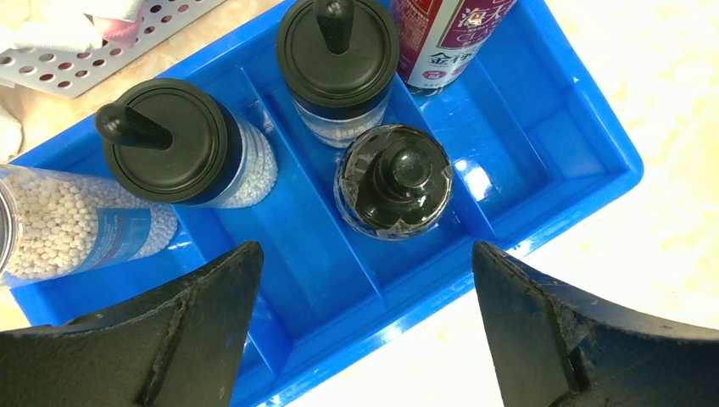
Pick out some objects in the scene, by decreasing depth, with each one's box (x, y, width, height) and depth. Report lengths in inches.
1. blue plastic tray: [13, 0, 630, 406], 11.4 in
2. white perforated basket: [0, 0, 224, 98], 10.2 in
3. dark red bottle: [391, 0, 125, 95], 7.5 in
4. jar with black lid: [276, 0, 123, 148], 7.0 in
5. clear jar of beads: [95, 79, 183, 130], 6.8 in
6. clear jar of beads: [0, 165, 178, 122], 6.7 in
7. black-capped bottle: [334, 125, 119, 115], 5.7 in

